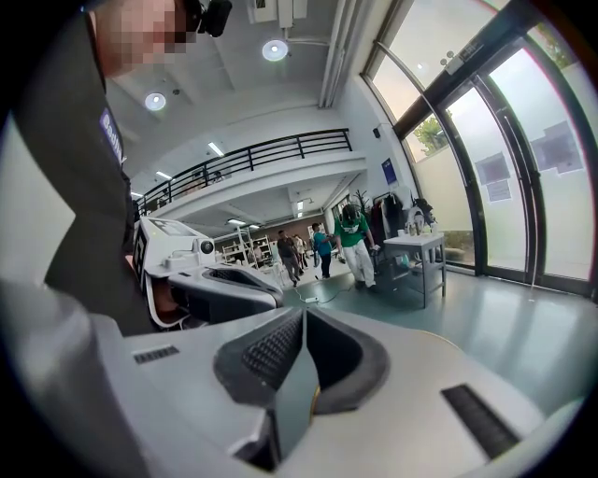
camera depth of pixel (386, 147) - 2.21m
less depth (pixel (385, 134) vs pixel (258, 176)) - pixel (385, 134)
pixel (420, 191) distance from viewpoint - 2.00m
range to pixel (420, 175) - 1.96m
true distance pixel (355, 257) to pixel (420, 175) - 1.91m
pixel (380, 163) depth value - 2.50m
pixel (355, 257) range from camera - 2.47m
